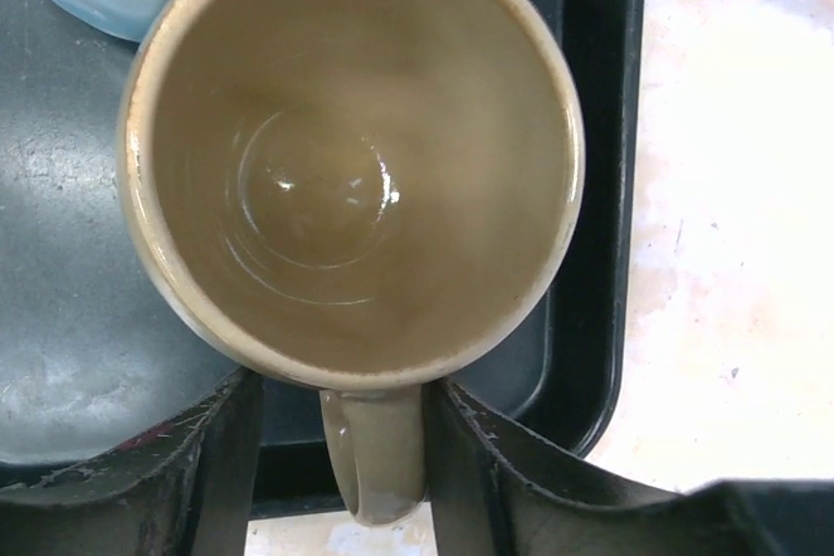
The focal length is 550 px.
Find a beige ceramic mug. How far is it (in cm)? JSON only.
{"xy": [352, 131], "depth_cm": 15.2}
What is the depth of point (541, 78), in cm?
10.7
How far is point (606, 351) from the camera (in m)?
0.189
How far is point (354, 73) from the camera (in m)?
0.136
